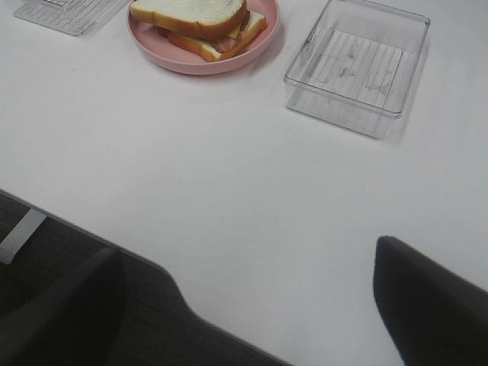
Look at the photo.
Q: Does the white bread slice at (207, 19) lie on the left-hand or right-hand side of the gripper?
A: left
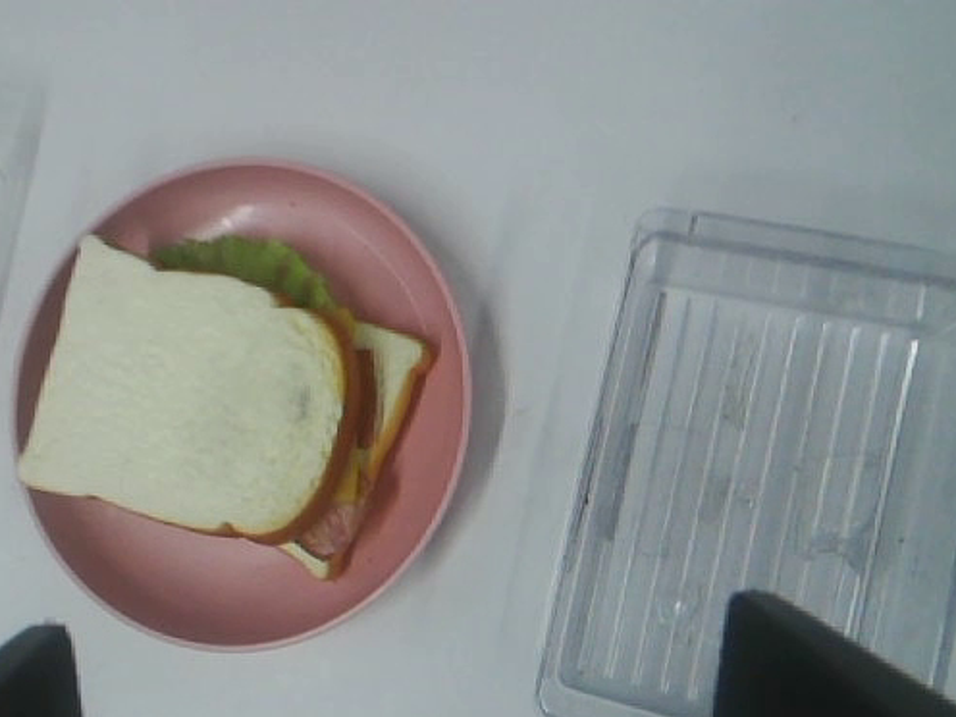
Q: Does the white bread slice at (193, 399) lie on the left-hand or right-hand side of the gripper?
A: left
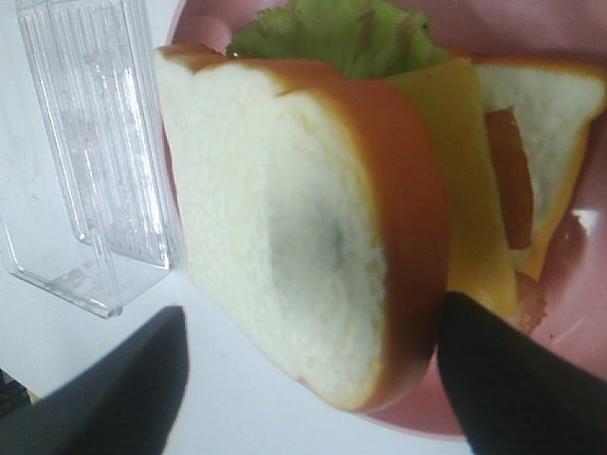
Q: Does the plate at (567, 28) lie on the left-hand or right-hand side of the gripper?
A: right
